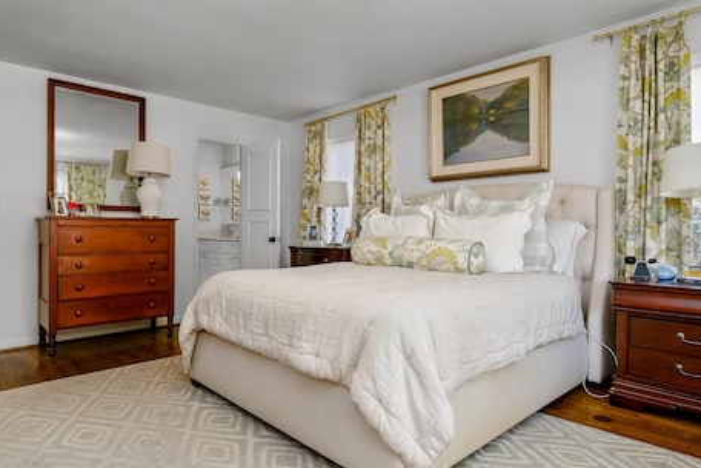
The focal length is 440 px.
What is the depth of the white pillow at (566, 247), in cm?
285.4
